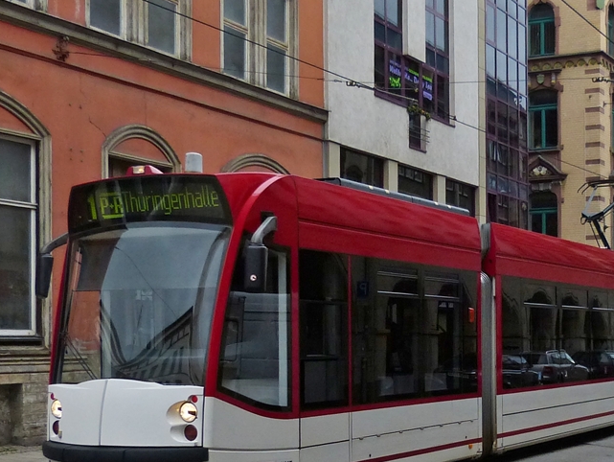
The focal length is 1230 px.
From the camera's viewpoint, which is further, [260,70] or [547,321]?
[260,70]

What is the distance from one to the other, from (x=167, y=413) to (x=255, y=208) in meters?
1.77

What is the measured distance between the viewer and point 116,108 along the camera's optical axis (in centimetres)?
1862

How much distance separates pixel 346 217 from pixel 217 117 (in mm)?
10264

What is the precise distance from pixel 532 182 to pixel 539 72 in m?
3.78

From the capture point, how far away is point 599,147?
41191 mm

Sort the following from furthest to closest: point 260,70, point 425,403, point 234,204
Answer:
point 260,70
point 425,403
point 234,204

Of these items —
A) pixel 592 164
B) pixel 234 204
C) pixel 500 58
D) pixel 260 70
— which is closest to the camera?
pixel 234 204

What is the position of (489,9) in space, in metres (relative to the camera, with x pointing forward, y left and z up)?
(33.05, -4.92, 5.96)

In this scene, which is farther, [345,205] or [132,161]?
[132,161]

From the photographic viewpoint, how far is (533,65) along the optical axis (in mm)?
42189

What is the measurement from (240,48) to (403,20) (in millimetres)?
6747

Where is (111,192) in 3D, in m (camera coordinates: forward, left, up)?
(10.35, 1.64, 0.33)

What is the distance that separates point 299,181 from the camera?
34.7ft

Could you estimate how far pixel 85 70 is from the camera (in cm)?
1800

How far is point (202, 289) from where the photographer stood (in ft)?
31.5

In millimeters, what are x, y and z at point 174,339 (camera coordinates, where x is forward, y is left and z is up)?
(9564, 1021, -840)

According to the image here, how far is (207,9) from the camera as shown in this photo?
2098cm

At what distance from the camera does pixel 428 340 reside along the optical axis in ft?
41.7

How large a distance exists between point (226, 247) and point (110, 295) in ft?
3.50

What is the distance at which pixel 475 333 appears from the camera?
45.7ft

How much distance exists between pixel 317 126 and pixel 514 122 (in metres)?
11.6

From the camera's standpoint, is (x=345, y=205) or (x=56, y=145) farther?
(x=56, y=145)
